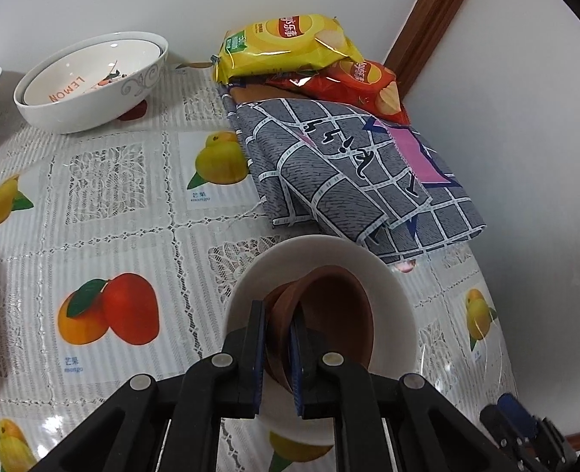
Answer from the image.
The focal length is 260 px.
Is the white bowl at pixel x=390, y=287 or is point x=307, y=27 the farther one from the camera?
point x=307, y=27
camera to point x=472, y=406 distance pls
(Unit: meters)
0.193 m
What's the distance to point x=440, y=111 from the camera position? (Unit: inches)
16.4 in
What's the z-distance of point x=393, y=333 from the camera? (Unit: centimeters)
15.8 cm
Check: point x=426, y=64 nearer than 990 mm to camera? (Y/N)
Y
